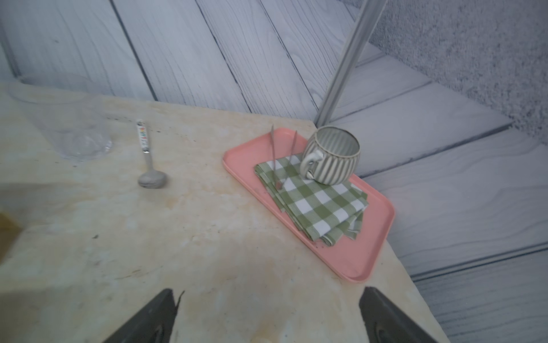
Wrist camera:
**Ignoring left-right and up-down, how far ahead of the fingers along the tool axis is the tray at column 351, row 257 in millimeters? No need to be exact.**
142 mm

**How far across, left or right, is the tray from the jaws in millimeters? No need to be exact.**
116 mm to the right

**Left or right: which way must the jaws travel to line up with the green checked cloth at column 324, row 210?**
Right

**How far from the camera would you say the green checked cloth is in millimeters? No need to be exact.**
313 mm

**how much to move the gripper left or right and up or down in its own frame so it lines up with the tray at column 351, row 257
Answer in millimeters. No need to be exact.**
116 mm to the right, 135 mm down

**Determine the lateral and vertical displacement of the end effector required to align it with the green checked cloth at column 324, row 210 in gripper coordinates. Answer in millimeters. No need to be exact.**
85 mm to the right, 95 mm down

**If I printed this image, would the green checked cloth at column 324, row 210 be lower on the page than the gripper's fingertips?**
No

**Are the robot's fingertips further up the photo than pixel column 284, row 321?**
Yes

